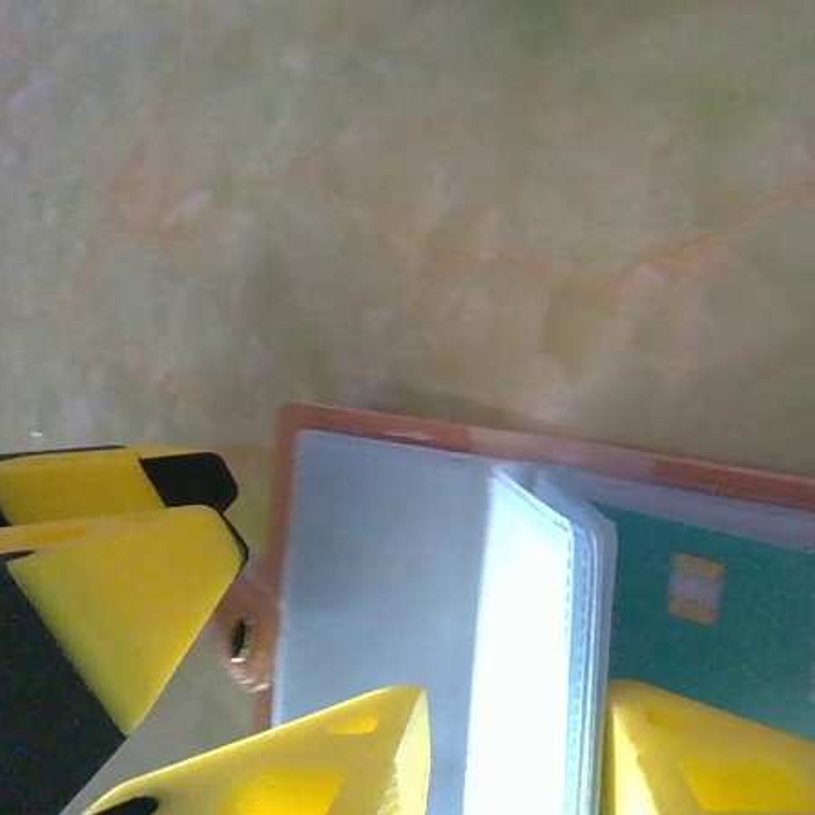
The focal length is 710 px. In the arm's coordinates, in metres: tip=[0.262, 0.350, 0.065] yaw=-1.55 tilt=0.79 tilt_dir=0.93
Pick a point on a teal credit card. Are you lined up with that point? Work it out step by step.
Teal credit card: pixel (752, 620)
Where the gripper would land, going straight down: (559, 694)
Error right in the picture ≈ 0.017 m
Error up in the picture ≈ 0.007 m
Picture right, in the arm's axes = (cos(yaw), sin(yaw)) = (cos(-1.55), sin(-1.55)) = (0.021, -1.000)
Picture up, in the arm's axes = (-sin(yaw), cos(yaw)) = (1.000, 0.021)
Move = error right × picture right + error up × picture up = 0.017 × (0.021, -1.000) + 0.007 × (1.000, 0.021) = (0.007, -0.017) m
Goal = tip + move = (0.262, 0.350) + (0.007, -0.017) = (0.269, 0.333) m
Length of the move = √(0.007² + (-0.017)²) = 0.018 m
Lined up (within 0.02 m)? 0.018 < 0.02, so yes
